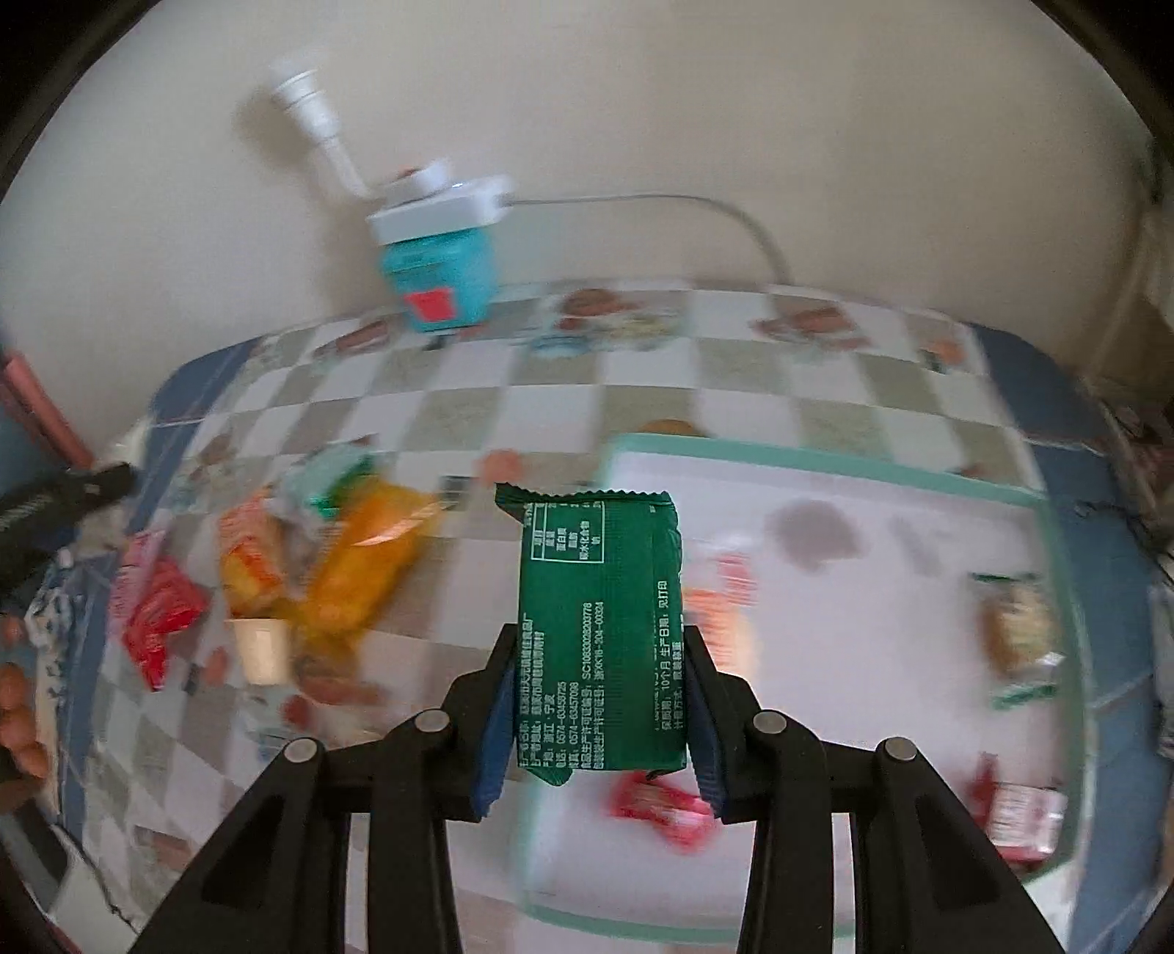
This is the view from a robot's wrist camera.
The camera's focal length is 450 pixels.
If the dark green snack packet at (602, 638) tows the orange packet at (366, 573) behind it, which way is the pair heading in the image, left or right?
right
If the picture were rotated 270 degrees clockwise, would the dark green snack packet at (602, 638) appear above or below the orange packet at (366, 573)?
above
